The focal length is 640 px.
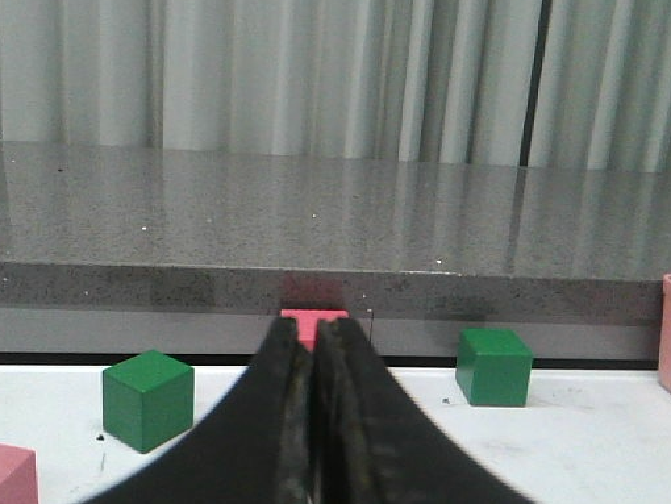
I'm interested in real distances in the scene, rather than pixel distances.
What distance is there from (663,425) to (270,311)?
34.3 cm

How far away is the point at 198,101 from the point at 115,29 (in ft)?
0.60

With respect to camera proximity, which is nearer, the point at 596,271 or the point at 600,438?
the point at 600,438

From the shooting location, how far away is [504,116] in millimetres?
1213

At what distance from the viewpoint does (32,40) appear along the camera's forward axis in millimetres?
1064

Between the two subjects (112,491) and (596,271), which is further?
(596,271)

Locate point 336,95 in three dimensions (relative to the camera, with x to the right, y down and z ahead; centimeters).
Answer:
(0.1, -28.9, 117.7)

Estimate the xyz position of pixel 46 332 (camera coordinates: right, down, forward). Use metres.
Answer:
(-0.255, 0.071, 0.573)

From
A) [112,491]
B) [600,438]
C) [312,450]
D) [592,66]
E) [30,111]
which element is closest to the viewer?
[112,491]

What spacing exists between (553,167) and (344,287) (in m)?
0.80

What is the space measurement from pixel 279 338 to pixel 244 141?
43.77 inches

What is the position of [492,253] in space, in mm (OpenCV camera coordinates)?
(160, 1, 662)

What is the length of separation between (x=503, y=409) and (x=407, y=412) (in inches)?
19.69

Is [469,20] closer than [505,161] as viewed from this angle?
Yes

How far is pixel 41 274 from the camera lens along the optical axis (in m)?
0.55

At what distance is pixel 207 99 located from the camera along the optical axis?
1.14 metres

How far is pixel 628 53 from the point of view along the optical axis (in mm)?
1201

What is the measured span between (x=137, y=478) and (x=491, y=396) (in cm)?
52.1

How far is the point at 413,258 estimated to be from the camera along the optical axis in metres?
0.62

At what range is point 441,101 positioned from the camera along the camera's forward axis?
47.80 inches

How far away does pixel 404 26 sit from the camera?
1150 millimetres

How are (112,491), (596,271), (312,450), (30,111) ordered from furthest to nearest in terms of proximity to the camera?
(30,111), (596,271), (312,450), (112,491)

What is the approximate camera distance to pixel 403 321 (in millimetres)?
604
